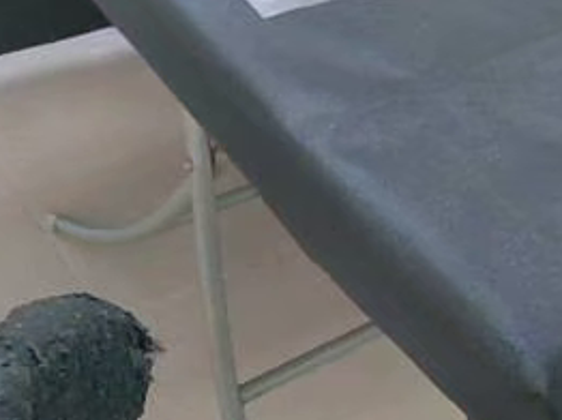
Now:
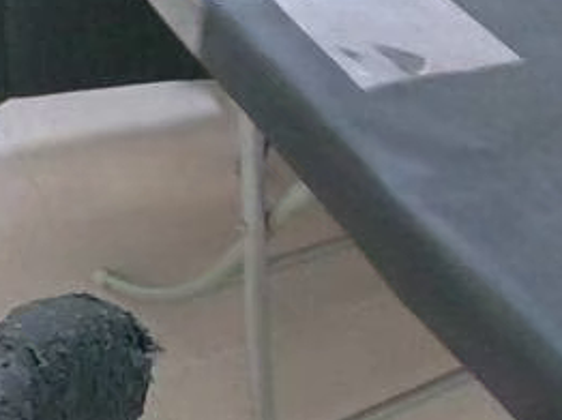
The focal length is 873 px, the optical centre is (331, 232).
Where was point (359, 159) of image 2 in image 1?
[262, 100]
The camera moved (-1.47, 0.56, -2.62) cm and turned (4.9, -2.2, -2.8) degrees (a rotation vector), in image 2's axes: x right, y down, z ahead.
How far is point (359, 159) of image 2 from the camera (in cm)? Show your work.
Same point in image 1: (262, 100)
Lens distortion: small
Corrected for the turn = (262, 100) rotated by (-4.9, 2.2, 2.8) degrees = (301, 173)
Parallax in x = 301 - 359 = -58 px
Pixels from centre = 301 - 331 = -30 px
Depth = (focal length × move right - pixels from centre × move ahead) / parallax = (873 × (-1.47) - (-30) × (-2.62)) / (-58) = (-1283.31 - 78.6) / (-58) = -1361.91 / (-58) = 23.5 cm
